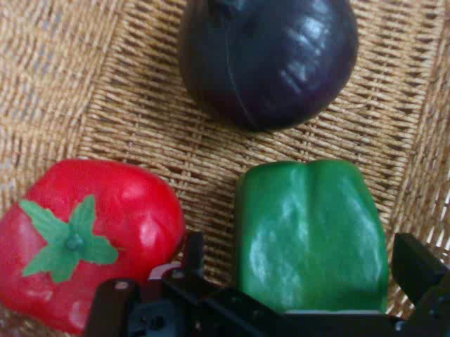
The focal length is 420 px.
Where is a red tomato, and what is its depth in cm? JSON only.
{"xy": [91, 239], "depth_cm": 16.6}
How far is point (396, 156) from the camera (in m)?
0.232
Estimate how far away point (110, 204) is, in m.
0.168
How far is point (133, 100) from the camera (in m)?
0.235
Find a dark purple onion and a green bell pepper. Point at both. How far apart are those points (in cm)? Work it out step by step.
Dark purple onion: pixel (266, 57), depth ≈ 17.1 cm
Green bell pepper: pixel (313, 232), depth ≈ 17.0 cm
Difference in the image plane ≈ 7.3 cm
Depth difference = 17.1 - 17.0 = 0.1 cm
Straight-line distance = sqrt(difference in the image plane^2 + depth difference^2) = sqrt(7.3^2 + 0.1^2) = 7.3 cm
